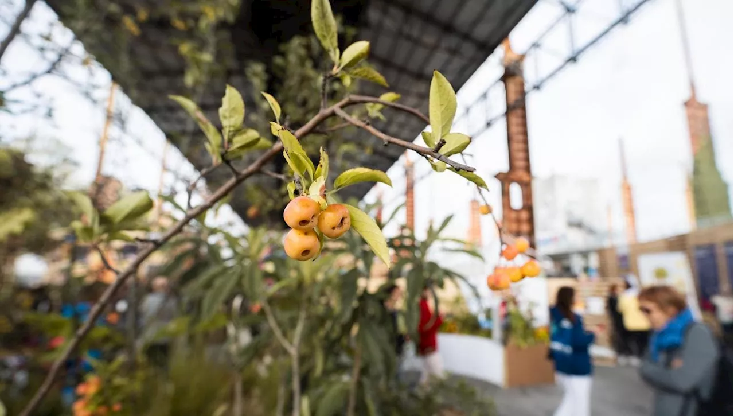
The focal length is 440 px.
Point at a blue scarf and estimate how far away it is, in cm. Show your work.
Pixel: (670, 334)
Opposite edges: (650, 356), (690, 309)
Size in pixels = sqrt((690 - 650)**2 + (356 - 309)**2) = 62 px
Real size ~ 36.2 cm
Distance = focal length * real size / size in pixels = 440 * 36.2 / 62 = 256.9 cm
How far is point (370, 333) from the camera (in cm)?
154.0
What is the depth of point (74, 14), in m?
2.054
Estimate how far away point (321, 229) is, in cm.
66.9
